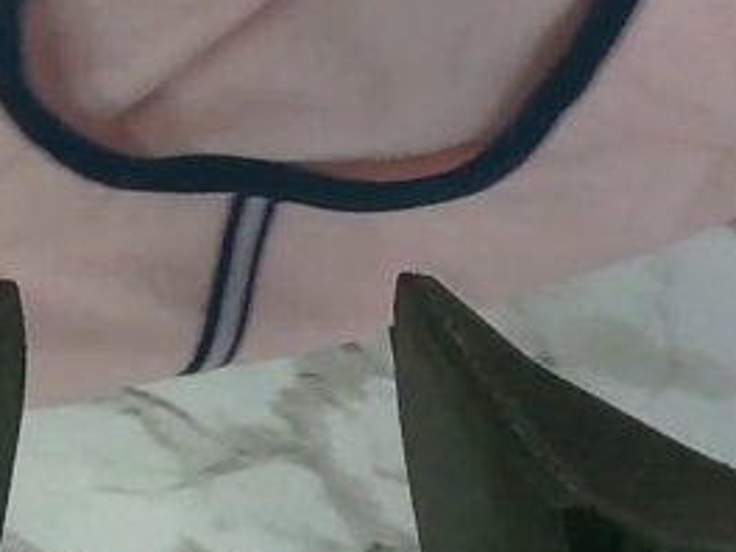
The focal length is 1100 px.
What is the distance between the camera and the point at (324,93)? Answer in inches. 8.1
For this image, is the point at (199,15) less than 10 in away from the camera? yes
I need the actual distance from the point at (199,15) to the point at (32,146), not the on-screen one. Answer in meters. 0.040
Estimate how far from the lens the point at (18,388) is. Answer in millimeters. 140
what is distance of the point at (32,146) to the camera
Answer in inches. 7.8
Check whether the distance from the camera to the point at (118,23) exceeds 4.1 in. yes
